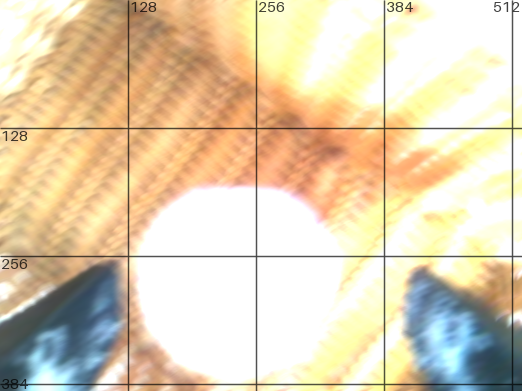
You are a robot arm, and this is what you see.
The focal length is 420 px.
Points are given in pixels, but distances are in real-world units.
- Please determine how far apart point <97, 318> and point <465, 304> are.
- 0.088 metres
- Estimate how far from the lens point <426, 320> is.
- 0.109 metres
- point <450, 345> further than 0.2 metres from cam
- nope
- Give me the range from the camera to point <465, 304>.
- 0.096 metres
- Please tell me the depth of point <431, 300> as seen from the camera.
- 0.106 metres
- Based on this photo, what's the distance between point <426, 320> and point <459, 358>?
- 0.015 metres
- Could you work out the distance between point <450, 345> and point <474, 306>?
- 0.011 metres
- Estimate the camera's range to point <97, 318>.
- 0.106 metres
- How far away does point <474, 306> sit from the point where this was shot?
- 0.096 metres
